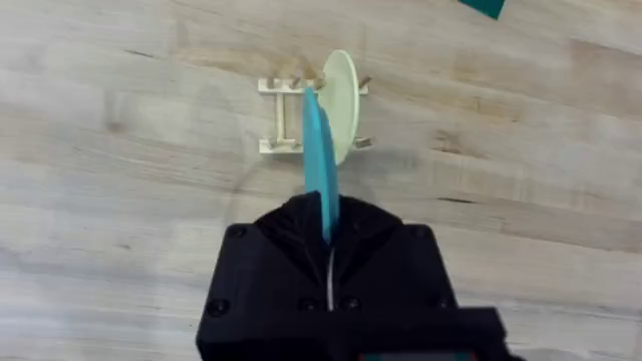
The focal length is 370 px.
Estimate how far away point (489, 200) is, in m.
0.47
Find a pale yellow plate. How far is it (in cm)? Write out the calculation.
Location: (339, 91)
Endpoints: (335, 50), (342, 161)
Apparent size = √((342 - 335)² + (161 - 50)²) = 111 px
True size ≈ 11.0 cm
Distance = focal length · true size / apparent size = 370 · 11.0 / 111 = 36.7 cm
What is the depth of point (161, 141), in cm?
40.4
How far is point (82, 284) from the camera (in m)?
0.39
